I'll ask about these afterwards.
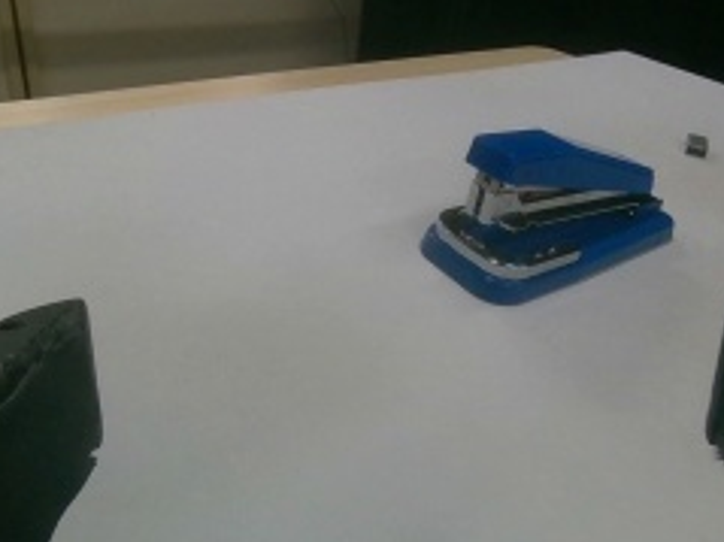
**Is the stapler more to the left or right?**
Right

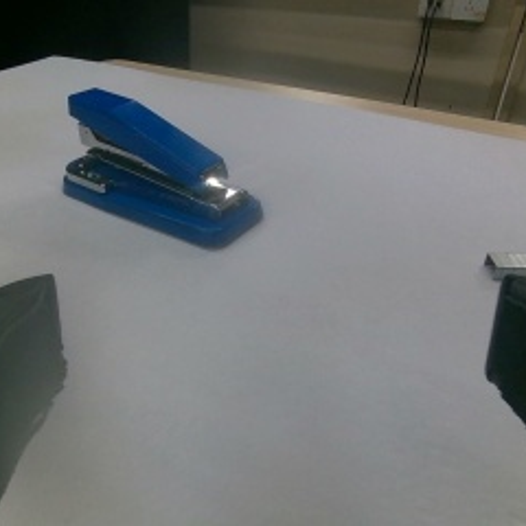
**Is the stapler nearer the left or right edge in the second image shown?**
Left

